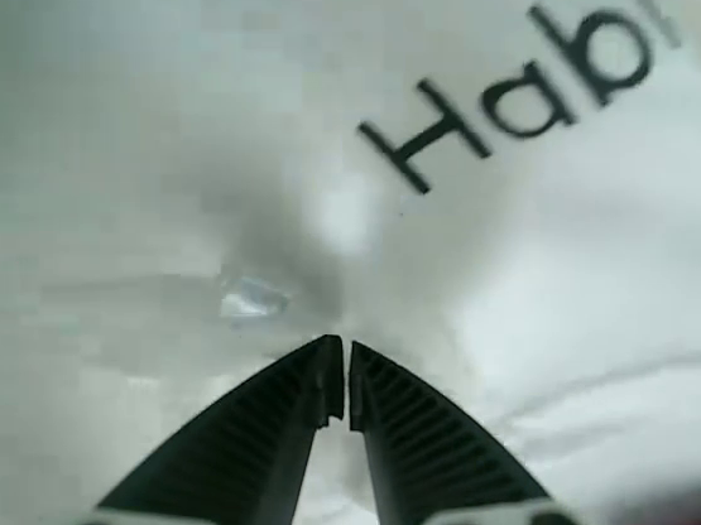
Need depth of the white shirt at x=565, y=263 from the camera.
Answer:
About 5.2 in.
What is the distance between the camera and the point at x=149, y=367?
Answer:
About 6.7 in.
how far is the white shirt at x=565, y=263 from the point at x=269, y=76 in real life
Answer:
About 3.1 in.
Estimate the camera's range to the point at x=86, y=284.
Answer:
About 6.2 in.
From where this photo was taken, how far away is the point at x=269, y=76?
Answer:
About 4.8 in.
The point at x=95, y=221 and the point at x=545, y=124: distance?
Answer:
About 4.3 in.
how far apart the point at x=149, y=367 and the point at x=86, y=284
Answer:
About 1.2 in.
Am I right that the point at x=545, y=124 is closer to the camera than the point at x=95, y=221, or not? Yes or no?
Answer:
Yes.
